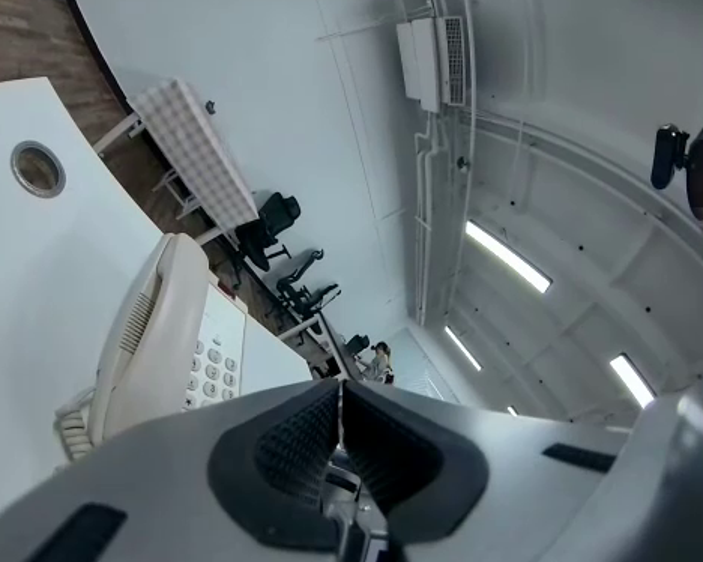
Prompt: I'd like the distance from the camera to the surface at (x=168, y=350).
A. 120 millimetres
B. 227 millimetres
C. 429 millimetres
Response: A

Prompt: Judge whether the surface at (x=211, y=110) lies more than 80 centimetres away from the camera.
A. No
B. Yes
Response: B

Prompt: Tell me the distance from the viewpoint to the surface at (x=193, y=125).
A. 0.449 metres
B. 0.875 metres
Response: B

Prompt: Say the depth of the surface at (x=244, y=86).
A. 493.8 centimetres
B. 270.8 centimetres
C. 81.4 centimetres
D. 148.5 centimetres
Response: D

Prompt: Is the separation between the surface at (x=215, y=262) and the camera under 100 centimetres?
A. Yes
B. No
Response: B

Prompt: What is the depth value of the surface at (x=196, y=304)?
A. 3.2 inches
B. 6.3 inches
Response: B

